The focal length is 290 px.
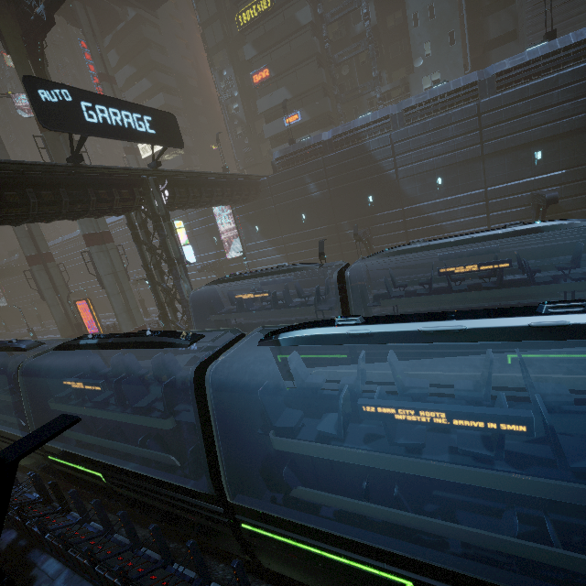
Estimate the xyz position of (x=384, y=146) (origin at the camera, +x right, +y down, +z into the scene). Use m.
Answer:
(7.51, -12.03, 24.14)

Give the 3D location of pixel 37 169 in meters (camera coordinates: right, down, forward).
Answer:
(-11.88, -5.72, 13.60)

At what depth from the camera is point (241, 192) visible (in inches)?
1065

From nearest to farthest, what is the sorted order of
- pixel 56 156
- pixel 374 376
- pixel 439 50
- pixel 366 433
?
pixel 366 433 < pixel 374 376 < pixel 56 156 < pixel 439 50

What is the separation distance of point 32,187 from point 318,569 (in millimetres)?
17694

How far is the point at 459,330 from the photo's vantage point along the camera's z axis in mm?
3971

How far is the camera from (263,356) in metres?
7.08

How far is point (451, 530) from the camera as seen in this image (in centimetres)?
401

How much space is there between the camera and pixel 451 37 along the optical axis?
29.6 meters

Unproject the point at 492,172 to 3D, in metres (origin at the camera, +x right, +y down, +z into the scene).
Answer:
(14.73, -8.91, 21.67)

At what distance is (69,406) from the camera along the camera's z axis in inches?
332

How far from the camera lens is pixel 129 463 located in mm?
7535

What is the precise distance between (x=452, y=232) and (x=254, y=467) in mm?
24092

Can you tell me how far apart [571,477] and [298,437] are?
3774 mm

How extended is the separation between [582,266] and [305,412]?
22112 millimetres

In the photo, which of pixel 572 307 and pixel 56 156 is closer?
pixel 572 307

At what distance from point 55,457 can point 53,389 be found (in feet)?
7.52

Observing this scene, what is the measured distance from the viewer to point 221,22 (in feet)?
123

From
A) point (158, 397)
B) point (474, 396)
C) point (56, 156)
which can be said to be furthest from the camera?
point (56, 156)

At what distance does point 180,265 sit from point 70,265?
4182 centimetres

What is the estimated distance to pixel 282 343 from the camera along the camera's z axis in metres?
5.36

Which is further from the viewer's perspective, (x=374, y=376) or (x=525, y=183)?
(x=525, y=183)

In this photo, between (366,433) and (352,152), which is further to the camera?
(352,152)
